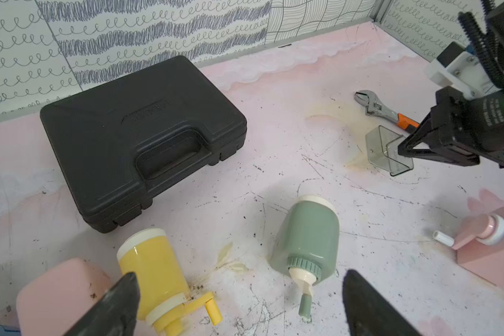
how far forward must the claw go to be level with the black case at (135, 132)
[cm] 22.9 cm
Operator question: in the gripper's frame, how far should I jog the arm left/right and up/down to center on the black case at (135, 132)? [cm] Left: 13.7 cm, down: 4.0 cm
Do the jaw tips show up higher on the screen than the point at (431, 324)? Yes
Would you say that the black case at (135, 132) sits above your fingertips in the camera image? Yes
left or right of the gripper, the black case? Left
